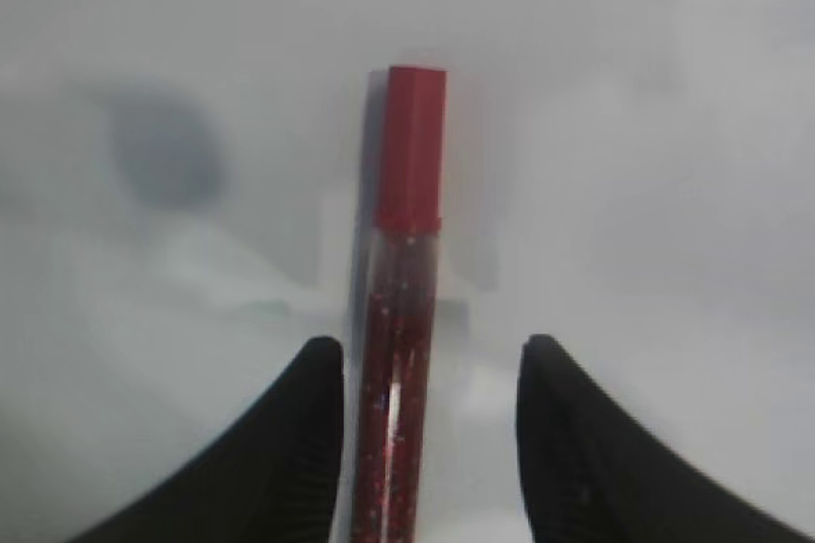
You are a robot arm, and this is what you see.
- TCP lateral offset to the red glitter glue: Left 0.5 cm.
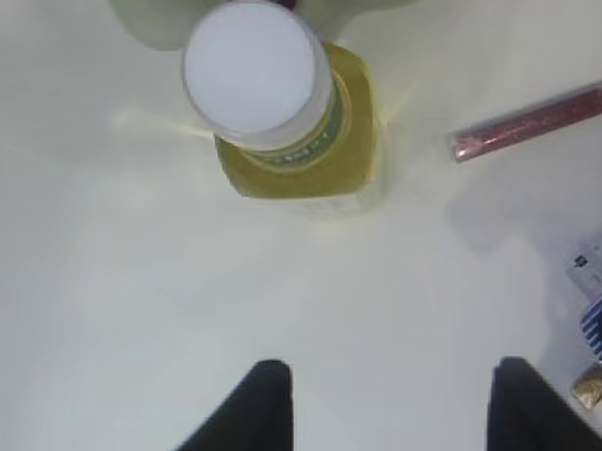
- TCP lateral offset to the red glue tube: Right 9.8 cm.
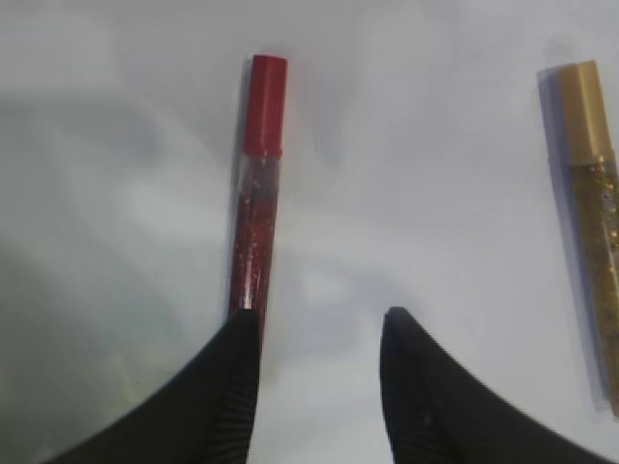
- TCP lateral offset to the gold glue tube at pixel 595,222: Right 9.4 cm.
